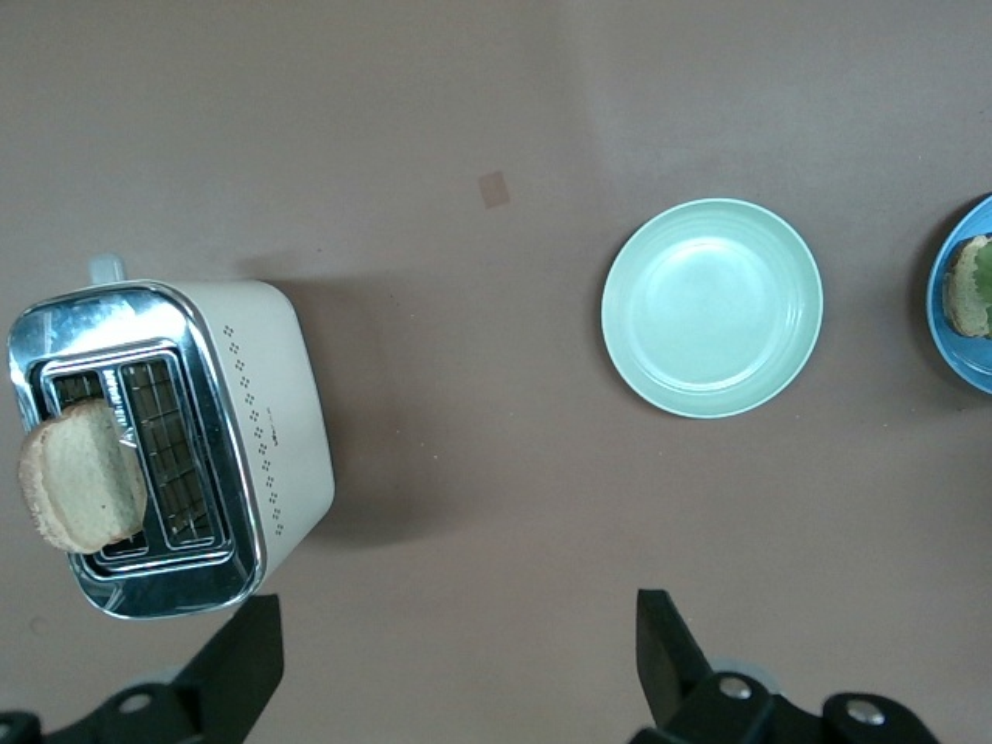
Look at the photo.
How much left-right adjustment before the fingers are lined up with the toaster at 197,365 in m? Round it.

left 0.20

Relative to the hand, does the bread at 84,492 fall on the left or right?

left

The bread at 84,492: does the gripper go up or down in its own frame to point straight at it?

down

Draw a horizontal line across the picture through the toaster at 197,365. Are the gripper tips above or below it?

below

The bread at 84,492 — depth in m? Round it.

0.41

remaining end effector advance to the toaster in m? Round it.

0.25

